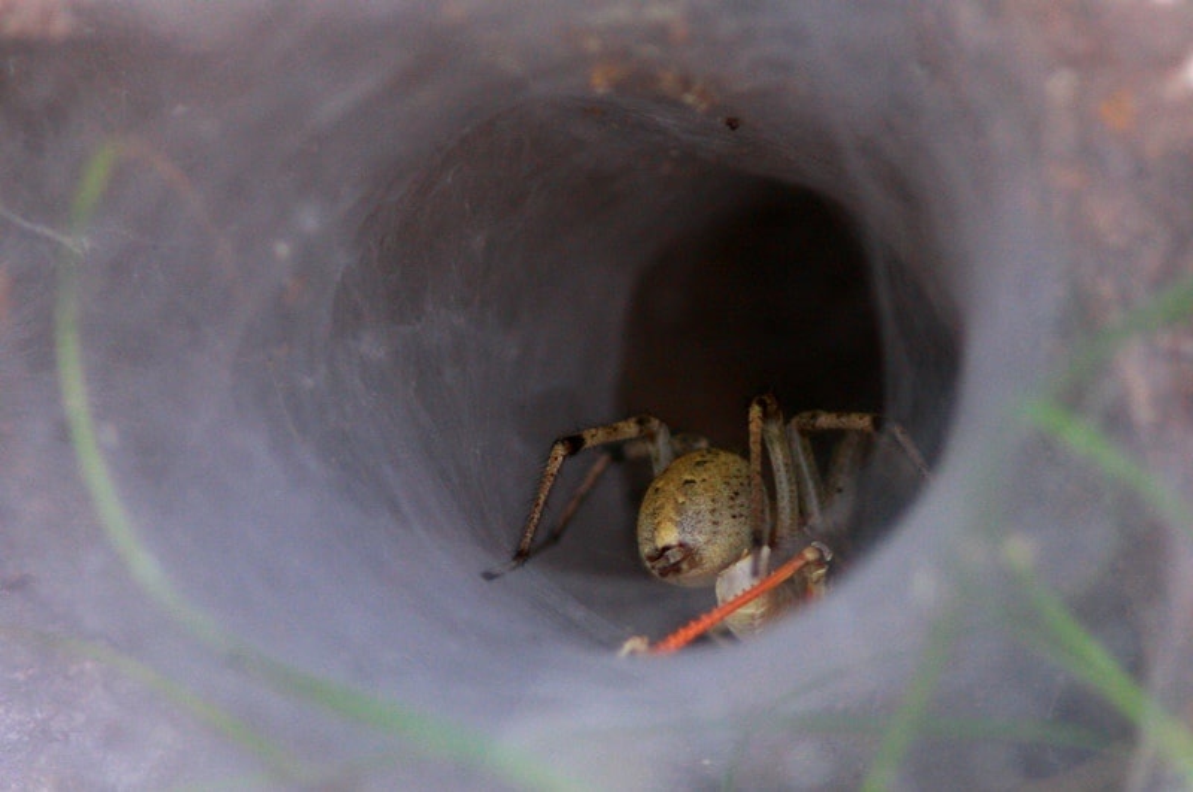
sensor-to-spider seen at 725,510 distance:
116 millimetres
